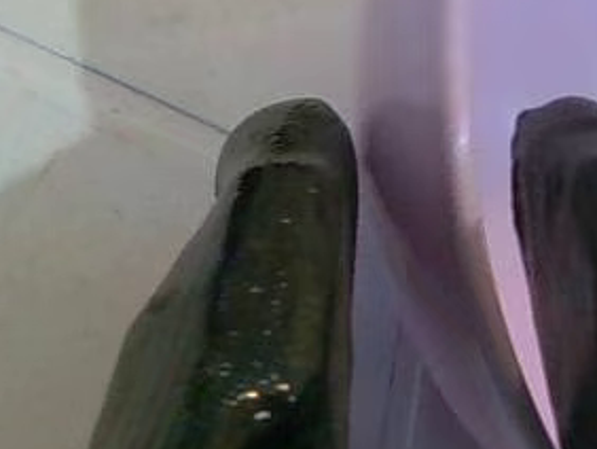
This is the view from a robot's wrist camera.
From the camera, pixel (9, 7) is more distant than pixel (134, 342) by 5.7 centimeters.
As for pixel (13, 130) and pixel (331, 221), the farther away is pixel (13, 130).
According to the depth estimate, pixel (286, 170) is 7.8 centimeters from the camera.
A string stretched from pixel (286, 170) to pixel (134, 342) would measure 2.0 centimeters.
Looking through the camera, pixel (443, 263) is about 8.7 centimeters away.
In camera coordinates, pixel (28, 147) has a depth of 11.8 centimeters.
